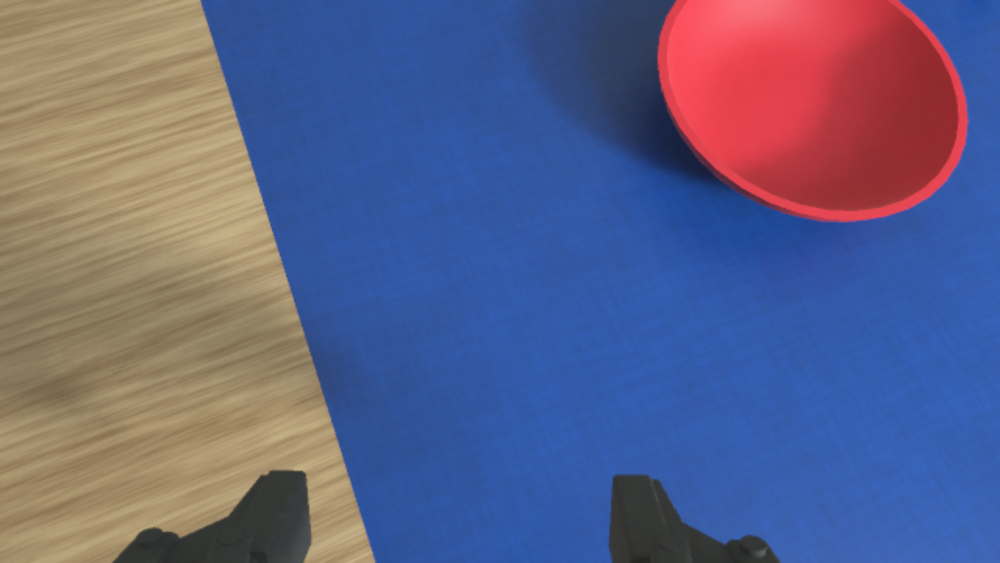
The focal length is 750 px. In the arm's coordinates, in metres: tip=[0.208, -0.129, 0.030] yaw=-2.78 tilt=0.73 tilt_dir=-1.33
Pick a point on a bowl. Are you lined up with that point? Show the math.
Bowl: pixel (814, 102)
Spot straight below the gripper: (452, 525)
Error right in the image ≈ 0.122 m
Error up in the image ≈ 0.145 m
Image right, in the arm's axes = (cos(yaw), sin(yaw)) = (cos(-2.78), sin(-2.78)) = (-0.935, -0.354)
Image up, in the arm's axes = (-sin(yaw), cos(yaw)) = (0.354, -0.935)
Move = error right · image right + error up · image up = 0.122 · (-0.935, -0.354) + 0.145 · (0.354, -0.935) = (-0.063, -0.179) m
Target = tip + move = (0.208, -0.129) + (-0.063, -0.179) = (0.145, -0.308) m
Distance to move = √((-0.063)² + (-0.179)²) = 0.190 m
Lined up (within 0.02 m)? 0.190 ≥ 0.02, so no
